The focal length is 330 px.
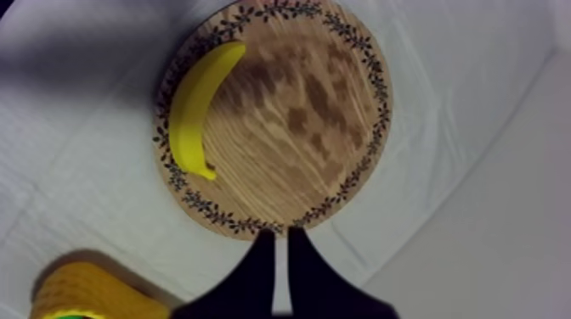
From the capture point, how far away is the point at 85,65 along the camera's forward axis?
26.0 centimetres

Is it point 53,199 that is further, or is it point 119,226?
point 119,226

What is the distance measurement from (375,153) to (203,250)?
26.5cm

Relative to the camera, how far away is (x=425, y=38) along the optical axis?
0.418m

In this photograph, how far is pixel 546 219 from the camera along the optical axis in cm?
46.7

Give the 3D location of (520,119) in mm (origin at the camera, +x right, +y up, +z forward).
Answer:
(487, 89, 586)

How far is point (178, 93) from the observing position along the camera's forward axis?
11.36 inches

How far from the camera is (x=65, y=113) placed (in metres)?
0.267

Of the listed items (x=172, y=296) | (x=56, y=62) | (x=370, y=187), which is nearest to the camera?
(x=56, y=62)

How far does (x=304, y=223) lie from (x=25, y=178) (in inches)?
13.93

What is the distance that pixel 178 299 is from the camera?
42.0cm

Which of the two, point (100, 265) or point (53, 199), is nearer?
point (53, 199)

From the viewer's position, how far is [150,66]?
0.290 metres

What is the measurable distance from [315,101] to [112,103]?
0.226 m

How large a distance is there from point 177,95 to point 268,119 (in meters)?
0.111

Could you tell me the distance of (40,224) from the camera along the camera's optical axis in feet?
0.963

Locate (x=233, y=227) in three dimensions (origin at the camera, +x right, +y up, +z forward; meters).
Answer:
(-0.074, -0.082, 0.393)

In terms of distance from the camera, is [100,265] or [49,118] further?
[100,265]

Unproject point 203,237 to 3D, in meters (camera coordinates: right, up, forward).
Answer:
(-0.114, -0.096, 0.396)

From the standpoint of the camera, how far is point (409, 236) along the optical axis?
585mm

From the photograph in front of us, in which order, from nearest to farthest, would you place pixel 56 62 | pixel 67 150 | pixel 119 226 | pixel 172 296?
pixel 56 62, pixel 67 150, pixel 119 226, pixel 172 296

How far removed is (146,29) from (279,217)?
274 millimetres

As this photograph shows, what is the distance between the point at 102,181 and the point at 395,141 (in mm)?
390
